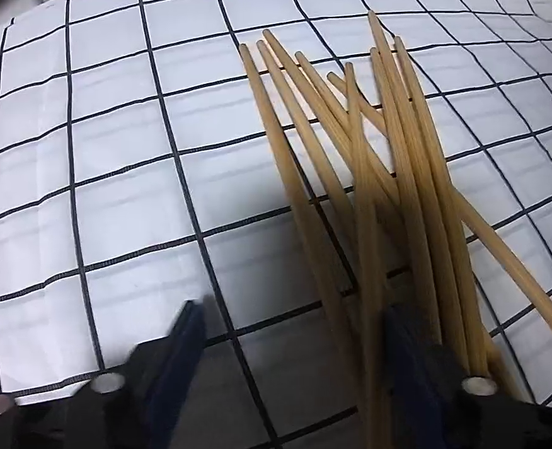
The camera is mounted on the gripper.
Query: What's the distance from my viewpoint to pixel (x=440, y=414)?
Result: Estimated at 3 inches.
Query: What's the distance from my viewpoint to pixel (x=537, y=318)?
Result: Estimated at 5 inches.
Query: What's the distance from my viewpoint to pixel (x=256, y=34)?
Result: Estimated at 8 inches.
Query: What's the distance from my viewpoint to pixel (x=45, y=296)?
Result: Estimated at 5 inches.
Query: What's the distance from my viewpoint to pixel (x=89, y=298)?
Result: Estimated at 5 inches.
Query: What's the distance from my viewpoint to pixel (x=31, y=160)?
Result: Estimated at 6 inches.
